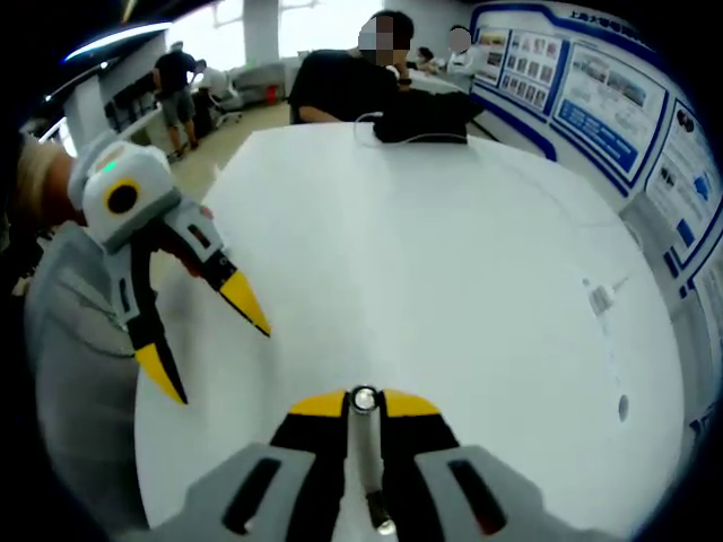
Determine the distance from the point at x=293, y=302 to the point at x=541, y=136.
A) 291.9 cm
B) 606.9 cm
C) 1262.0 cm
A) 291.9 cm

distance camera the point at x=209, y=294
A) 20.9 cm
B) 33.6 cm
A) 20.9 cm

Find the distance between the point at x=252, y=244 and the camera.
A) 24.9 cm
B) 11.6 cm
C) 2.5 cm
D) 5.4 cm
A) 24.9 cm

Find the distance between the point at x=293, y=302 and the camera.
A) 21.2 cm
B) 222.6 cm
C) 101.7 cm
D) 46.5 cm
A) 21.2 cm

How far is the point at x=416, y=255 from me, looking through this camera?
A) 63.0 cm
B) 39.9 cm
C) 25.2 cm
C) 25.2 cm

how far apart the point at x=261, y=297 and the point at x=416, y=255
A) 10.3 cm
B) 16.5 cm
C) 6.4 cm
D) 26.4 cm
B) 16.5 cm

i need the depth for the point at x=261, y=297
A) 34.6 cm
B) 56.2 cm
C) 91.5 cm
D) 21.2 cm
D) 21.2 cm

